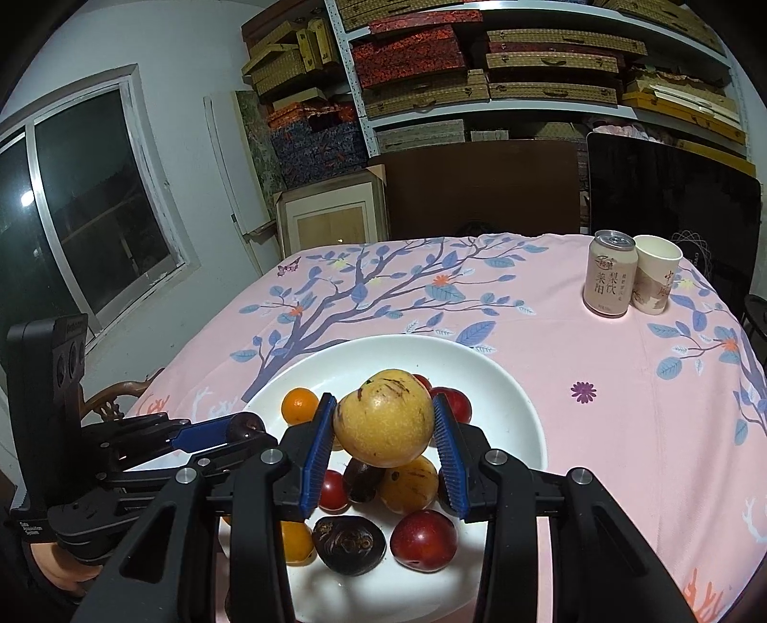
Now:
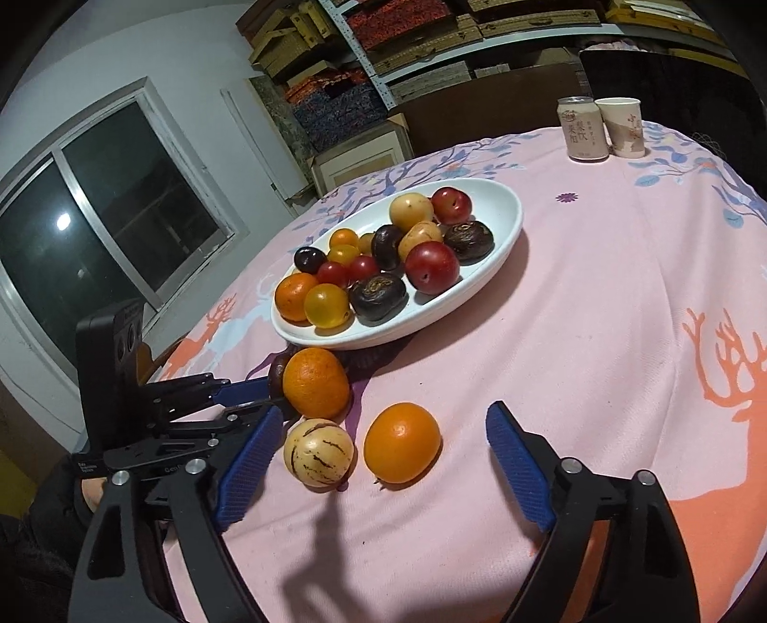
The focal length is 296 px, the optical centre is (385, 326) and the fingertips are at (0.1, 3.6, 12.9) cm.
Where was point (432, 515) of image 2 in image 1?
out of view
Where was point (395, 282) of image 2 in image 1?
[373, 542]
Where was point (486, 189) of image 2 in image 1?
[492, 376]
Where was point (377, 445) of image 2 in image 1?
out of view
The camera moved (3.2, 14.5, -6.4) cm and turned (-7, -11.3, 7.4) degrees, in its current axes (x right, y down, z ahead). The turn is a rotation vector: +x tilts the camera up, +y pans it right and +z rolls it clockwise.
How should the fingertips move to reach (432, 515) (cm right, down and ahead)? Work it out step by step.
Same point in image 1: out of view, so can't triangulate
Depth by eye ~ 11.6 cm
Right of the camera ~ 2.2 cm
Down from the camera ~ 8.8 cm
From the fingertips = (right, down, depth) - fingertips = (2.2, 8.8, 11.6) - (0.1, 3.6, 12.9) = (2.1, 5.2, -1.3) cm
Between the fingers? no
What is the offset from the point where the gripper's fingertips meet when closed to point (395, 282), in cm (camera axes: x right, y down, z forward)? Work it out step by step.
Same point in image 1: (373, 542)
Lens distortion: too large to triangulate
Depth by eye ~ 22.2 cm
Right of the camera = (x - centre x) * depth / focal length = (395 - 385) * 22.2 / 296 = 0.8 cm
Down from the camera = (y - centre y) * depth / focal length = (282 - 326) * 22.2 / 296 = -3.3 cm
From the fingertips = (right, down, depth) - fingertips = (0.8, -3.3, 22.2) - (0.1, 3.6, 12.9) = (0.7, -6.9, 9.3) cm
Between the fingers? no
